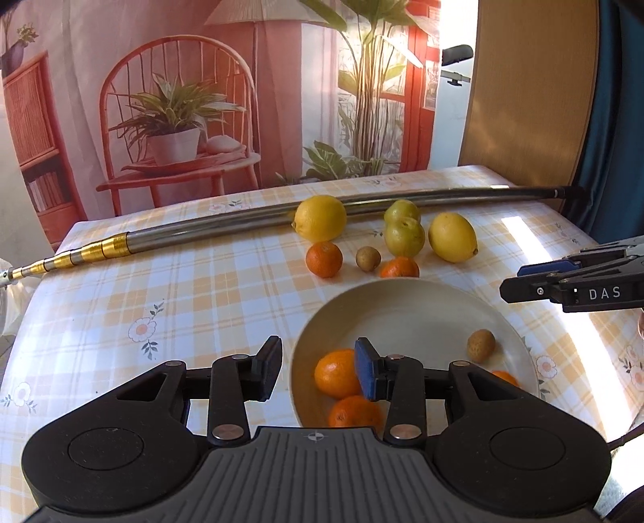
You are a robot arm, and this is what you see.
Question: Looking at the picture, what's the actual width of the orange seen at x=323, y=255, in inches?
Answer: 1.5 inches.

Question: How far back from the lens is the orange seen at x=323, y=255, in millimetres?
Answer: 301 millimetres.

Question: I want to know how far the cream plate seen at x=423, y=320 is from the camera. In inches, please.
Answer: 10.3 inches.

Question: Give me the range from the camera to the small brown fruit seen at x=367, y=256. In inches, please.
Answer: 12.3 inches.

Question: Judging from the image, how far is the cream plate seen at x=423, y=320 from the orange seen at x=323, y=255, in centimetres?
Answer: 11.7 centimetres.

